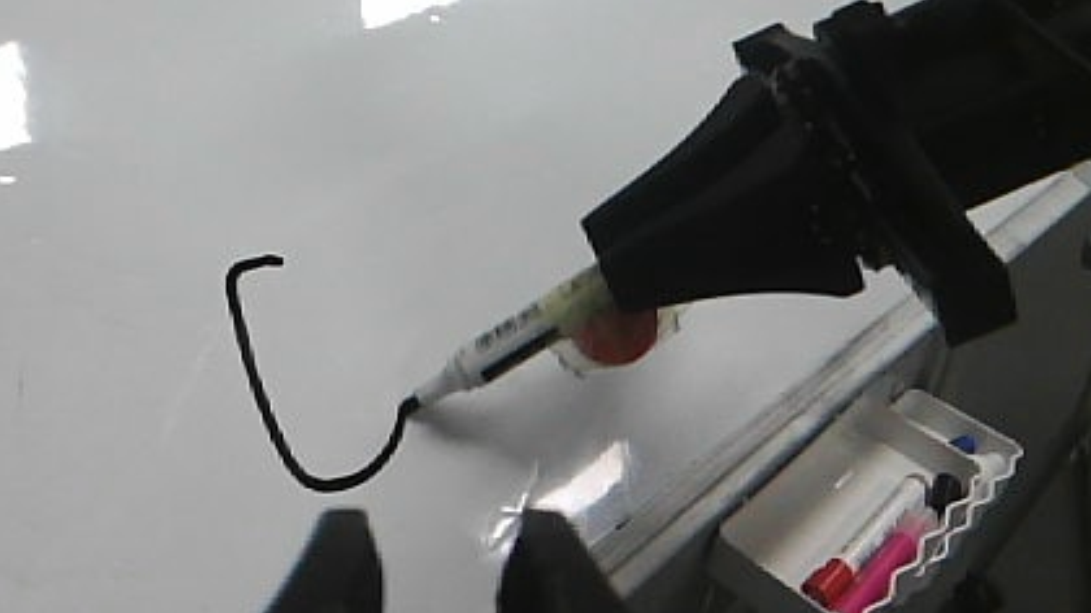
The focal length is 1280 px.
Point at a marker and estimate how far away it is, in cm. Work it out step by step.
Location: (577, 300)
Opposite edges: (416, 399), (607, 284)
Apparent span = sqrt((607 - 416)**2 + (399 - 284)**2) = 223 px
True span ~ 7.4 cm
Distance from the camera = focal length * true span / apparent span = 1280 * 7.4 / 223 = 42.5 cm
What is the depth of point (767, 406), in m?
0.52
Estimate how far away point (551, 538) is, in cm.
10.5
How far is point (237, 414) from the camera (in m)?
0.37
